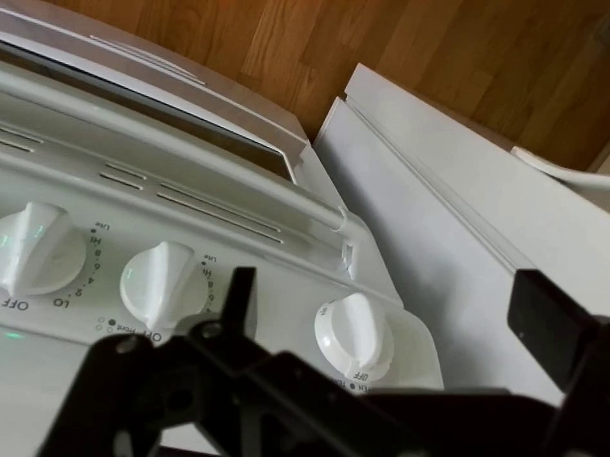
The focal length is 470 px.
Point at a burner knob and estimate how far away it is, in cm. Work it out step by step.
Pixel: (355, 342)
Endpoints: (339, 300), (371, 381)
Apparent span = √((371 − 339)² + (381 − 300)²) = 87 px
Actual span ≈ 5.6 cm
Depth = focal length × actual span / apparent span = 470 × 5.6 / 87 = 30.3 cm
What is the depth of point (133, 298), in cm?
26.0
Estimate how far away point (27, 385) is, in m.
0.229
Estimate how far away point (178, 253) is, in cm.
27.2
